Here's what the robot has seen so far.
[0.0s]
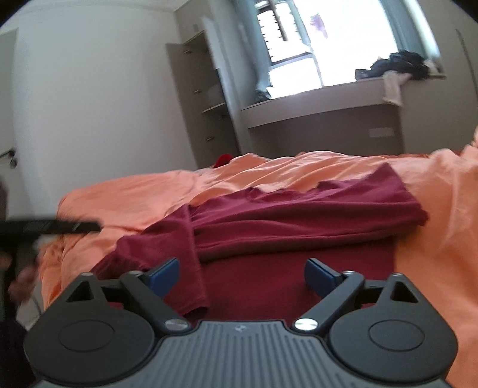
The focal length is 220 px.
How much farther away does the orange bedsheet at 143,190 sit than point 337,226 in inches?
Around 25.6 in.

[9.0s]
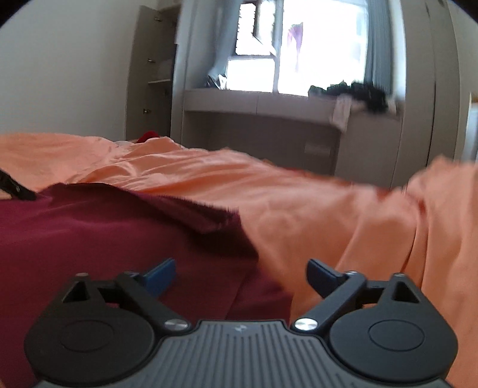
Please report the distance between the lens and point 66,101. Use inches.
Around 46.0 in.

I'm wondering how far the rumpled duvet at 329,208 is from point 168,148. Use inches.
Around 23.8 in.

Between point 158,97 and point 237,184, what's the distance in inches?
Around 85.4 in.

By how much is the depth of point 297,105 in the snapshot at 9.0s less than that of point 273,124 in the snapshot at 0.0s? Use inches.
30.4 in.

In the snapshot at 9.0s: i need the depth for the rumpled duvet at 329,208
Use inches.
Around 10.9 in.

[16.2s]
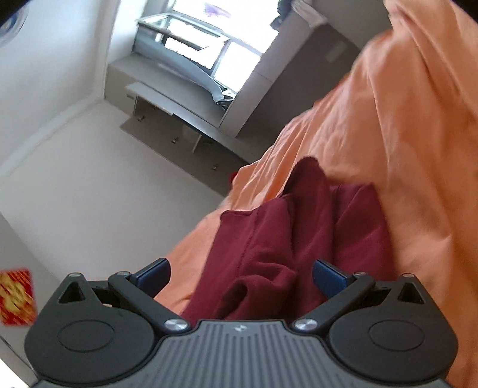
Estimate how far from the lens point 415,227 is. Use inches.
Around 4.8 in.

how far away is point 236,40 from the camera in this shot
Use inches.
Around 71.9 in.

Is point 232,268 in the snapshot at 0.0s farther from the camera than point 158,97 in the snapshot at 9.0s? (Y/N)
N.

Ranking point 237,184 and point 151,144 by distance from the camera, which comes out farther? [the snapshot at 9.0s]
Point 151,144.

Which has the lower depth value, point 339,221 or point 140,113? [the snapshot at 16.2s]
Point 339,221.

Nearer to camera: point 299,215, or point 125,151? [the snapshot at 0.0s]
Point 299,215.

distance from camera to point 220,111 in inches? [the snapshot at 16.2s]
Around 82.9 in.

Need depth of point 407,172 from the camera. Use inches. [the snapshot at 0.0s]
Around 11.0 in.

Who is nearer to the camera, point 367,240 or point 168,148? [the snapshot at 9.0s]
Point 367,240.

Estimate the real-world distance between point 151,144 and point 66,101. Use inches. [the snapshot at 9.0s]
Around 52.2 in.

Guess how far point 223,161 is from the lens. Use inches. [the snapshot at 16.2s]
Around 99.1 in.

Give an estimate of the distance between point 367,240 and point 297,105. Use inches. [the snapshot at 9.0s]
Around 60.4 in.

